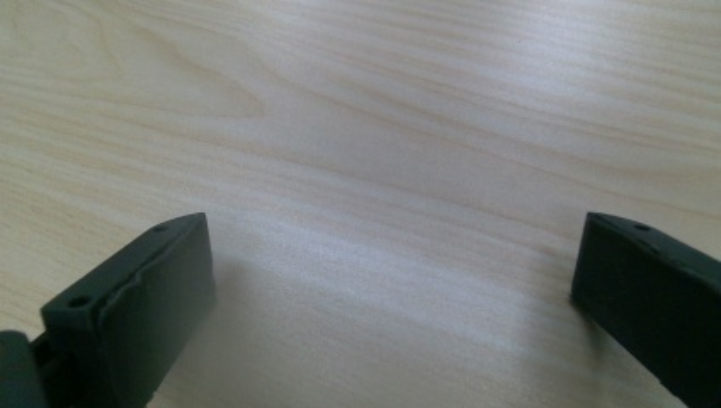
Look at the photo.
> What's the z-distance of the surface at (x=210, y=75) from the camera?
14.4 cm
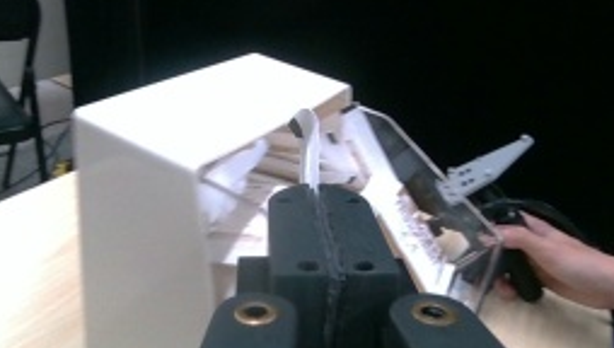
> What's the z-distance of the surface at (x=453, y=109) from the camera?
127.0 cm
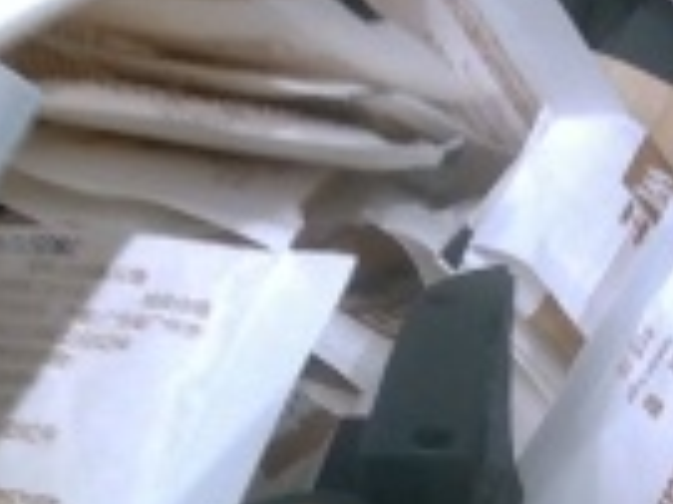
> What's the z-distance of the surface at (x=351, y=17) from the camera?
14.2 cm
